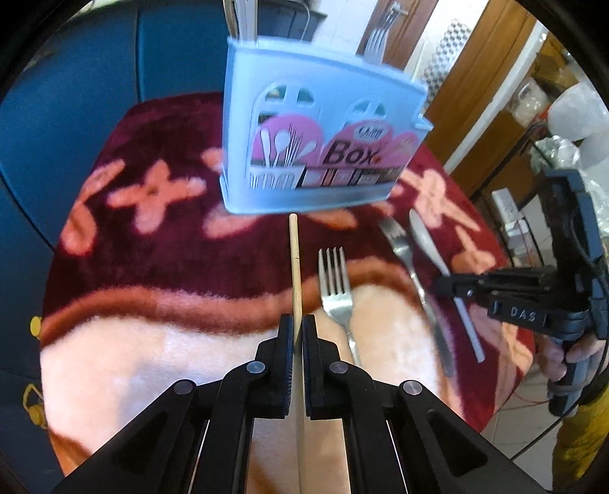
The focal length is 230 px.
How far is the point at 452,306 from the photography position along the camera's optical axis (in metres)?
0.19

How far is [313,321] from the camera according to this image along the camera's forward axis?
0.373 feet

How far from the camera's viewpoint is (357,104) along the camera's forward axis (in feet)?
0.43

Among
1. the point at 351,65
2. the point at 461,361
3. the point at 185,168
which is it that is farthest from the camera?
the point at 185,168

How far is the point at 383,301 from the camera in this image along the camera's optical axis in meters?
0.18

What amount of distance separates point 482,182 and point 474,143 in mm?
1010

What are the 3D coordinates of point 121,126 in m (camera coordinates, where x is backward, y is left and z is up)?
(-0.235, 0.269, 0.202)

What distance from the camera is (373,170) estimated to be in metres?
0.20

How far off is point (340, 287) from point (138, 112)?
40.2 cm

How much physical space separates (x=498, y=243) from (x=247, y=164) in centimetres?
39.1

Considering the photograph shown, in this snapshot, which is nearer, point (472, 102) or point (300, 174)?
point (300, 174)

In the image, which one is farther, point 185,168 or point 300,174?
point 185,168

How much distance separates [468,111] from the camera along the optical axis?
0.97 metres

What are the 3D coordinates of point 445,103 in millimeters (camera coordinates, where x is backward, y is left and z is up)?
(-1025, -919, 987)

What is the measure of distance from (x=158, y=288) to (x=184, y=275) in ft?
0.07

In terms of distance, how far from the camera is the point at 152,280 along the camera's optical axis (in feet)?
0.46

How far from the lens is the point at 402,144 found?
0.18 m

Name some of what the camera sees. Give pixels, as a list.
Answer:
- light tiled floor (510, 429)
